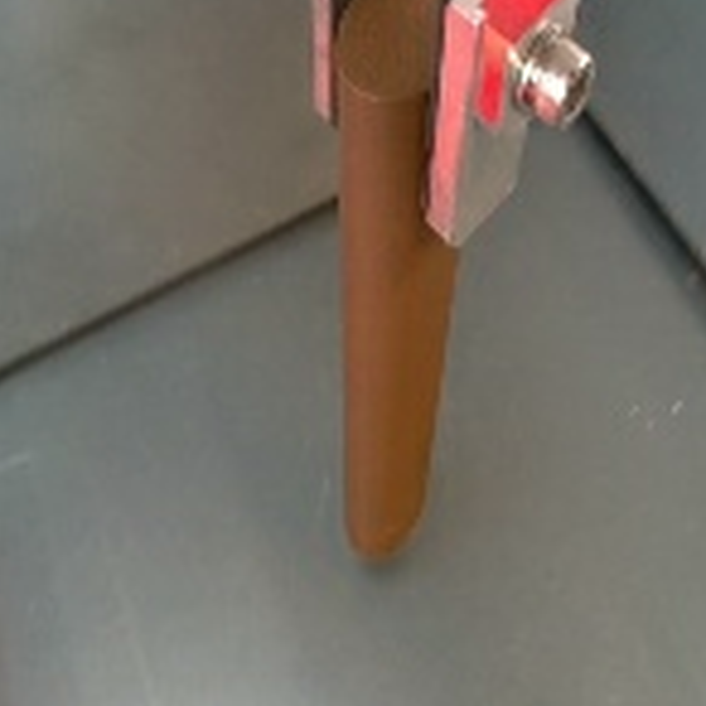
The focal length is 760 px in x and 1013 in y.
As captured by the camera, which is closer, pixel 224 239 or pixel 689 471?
pixel 689 471

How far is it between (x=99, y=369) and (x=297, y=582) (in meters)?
0.105

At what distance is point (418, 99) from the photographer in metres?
0.128

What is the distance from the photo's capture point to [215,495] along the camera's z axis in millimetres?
281

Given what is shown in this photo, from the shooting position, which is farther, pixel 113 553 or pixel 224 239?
pixel 224 239

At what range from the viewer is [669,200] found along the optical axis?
1.061 feet

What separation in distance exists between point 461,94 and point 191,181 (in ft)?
0.695

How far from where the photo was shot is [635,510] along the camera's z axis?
0.278 metres

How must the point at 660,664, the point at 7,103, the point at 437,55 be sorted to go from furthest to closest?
the point at 7,103 → the point at 660,664 → the point at 437,55

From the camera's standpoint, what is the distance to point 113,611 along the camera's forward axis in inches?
10.38

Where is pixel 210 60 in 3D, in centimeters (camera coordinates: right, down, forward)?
(-5.8, -8.9, 30.3)

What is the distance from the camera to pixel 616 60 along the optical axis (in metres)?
0.345

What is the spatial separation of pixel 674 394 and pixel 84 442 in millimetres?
229

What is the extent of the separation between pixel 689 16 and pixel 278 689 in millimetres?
269

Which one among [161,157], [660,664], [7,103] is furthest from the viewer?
[161,157]

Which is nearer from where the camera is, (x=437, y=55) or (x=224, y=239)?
(x=437, y=55)

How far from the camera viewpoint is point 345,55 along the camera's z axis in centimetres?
13.0

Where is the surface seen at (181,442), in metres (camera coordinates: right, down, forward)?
(-0.065, 0.025, 0.290)

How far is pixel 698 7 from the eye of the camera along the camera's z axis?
0.322 m

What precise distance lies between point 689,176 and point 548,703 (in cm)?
17.7

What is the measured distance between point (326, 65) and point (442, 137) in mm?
32

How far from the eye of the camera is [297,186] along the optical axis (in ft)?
1.068

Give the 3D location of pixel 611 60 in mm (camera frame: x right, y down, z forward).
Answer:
(121, -103, 346)
